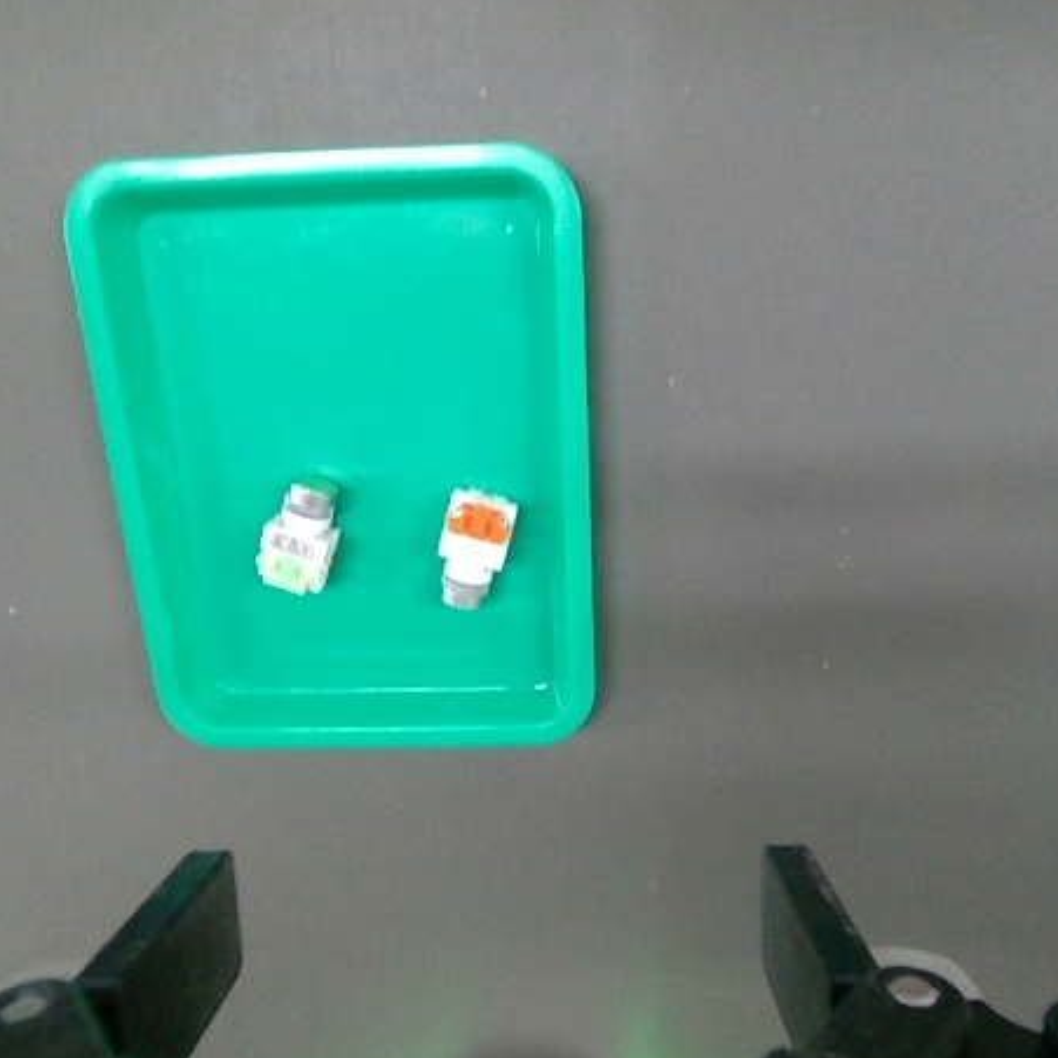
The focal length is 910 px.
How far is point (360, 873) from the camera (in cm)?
61.9
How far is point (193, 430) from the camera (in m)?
0.521
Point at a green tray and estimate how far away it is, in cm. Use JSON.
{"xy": [357, 320], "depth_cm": 49.6}
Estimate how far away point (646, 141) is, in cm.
46.1
